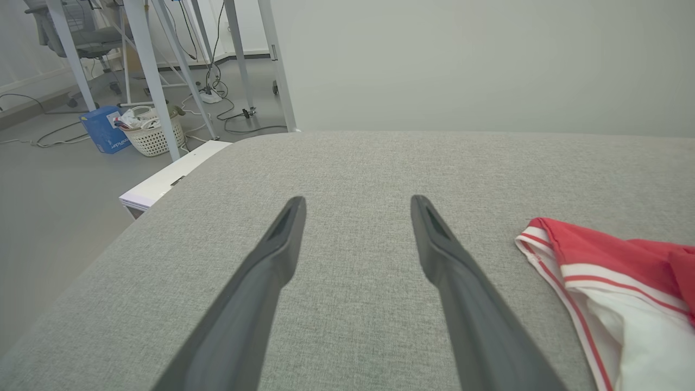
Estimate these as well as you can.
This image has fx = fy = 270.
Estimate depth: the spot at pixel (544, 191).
Approx. 26.2 cm
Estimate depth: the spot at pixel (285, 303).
Approx. 19.8 cm
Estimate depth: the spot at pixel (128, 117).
Approx. 123.7 cm
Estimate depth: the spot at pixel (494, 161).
Approx. 31.6 cm
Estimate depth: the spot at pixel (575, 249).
Approx. 18.3 cm
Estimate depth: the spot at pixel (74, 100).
Approx. 221.2 cm
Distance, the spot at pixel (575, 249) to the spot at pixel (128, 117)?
Approx. 164.9 cm
